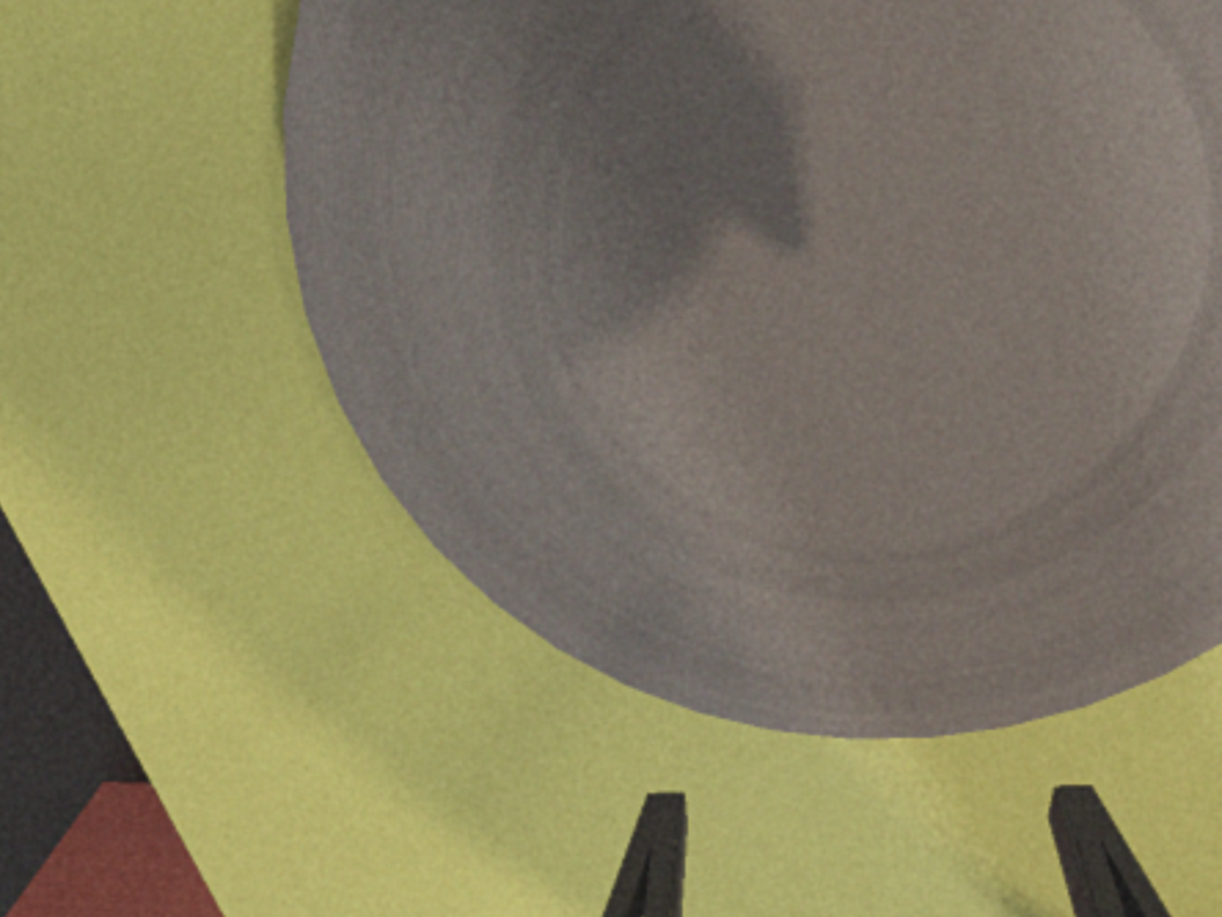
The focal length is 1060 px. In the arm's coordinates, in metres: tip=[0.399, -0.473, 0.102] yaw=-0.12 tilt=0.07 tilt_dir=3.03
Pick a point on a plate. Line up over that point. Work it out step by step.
Plate: pixel (906, 279)
Where the gripper would land: (862, 332)
Gap right in the image ~ 0.009 m
Gap up in the image ~ 0.011 m
Image right, in the arm's axes = (cos(yaw), sin(yaw)) = (cos(-0.12), sin(-0.12)) = (0.993, -0.120)
Image up, in the arm's axes = (-sin(yaw), cos(yaw)) = (0.120, 0.993)
Move = gap right * image right + gap up * image up = 0.009 * (0.993, -0.120) + 0.011 * (0.120, 0.993) = (0.010, 0.010) m
New position = tip + move = (0.399, -0.473) + (0.010, 0.010) = (0.409, -0.463) m
Length of the move = sqrt(0.010**2 + 0.010**2) = 0.014 m
Lined up already (within 0.02 m)? 0.014 < 0.02, so yes
